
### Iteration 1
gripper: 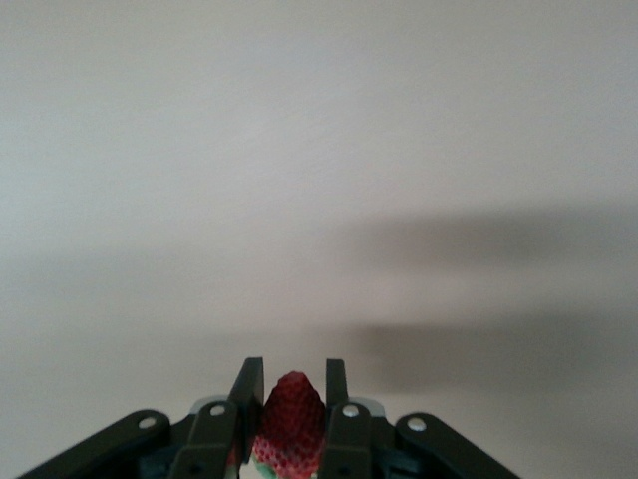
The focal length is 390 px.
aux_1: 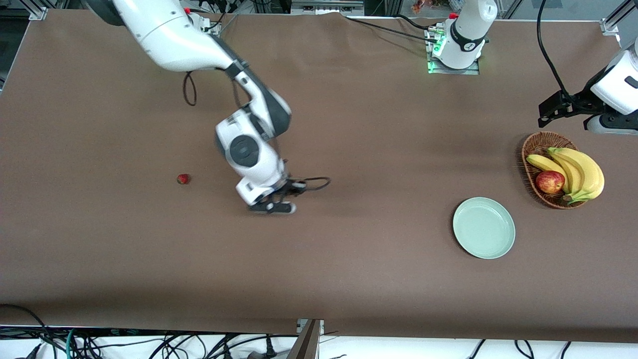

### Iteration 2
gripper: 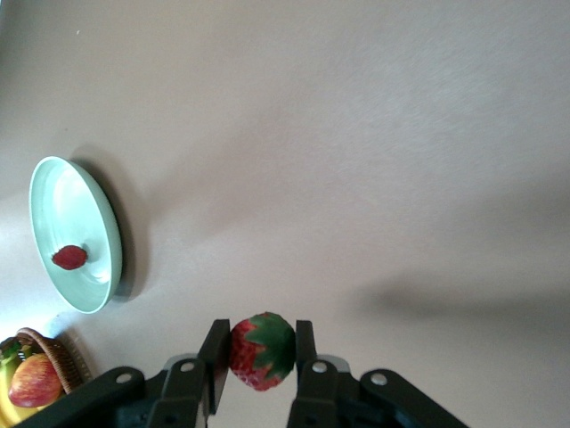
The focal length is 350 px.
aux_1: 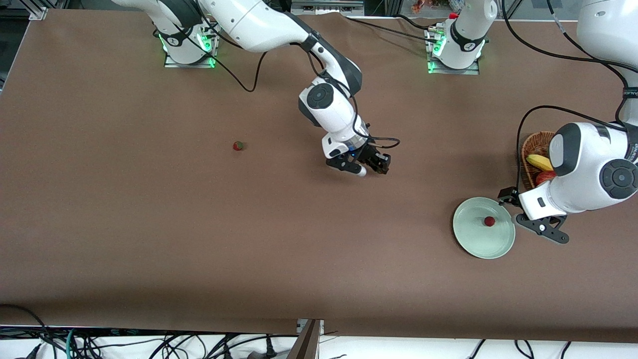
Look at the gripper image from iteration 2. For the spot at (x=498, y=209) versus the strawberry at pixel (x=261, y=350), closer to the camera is the strawberry at pixel (x=261, y=350).
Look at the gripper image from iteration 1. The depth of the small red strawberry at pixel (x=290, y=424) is 13.8 cm.
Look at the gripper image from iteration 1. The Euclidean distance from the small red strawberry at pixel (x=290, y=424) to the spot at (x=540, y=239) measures 15.5 cm.
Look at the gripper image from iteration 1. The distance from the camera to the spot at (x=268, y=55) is 21.1 cm.
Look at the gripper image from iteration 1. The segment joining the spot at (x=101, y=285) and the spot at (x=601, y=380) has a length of 30.5 cm.
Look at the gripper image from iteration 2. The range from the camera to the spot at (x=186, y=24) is 28.3 cm.
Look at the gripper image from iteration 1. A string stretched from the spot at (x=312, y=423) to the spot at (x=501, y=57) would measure 18.9 cm.
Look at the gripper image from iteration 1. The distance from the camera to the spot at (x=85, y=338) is 26.6 cm.
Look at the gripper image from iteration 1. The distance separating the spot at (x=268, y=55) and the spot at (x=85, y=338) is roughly 22.4 cm.
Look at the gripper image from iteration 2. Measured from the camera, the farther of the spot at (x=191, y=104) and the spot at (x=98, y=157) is the spot at (x=98, y=157).
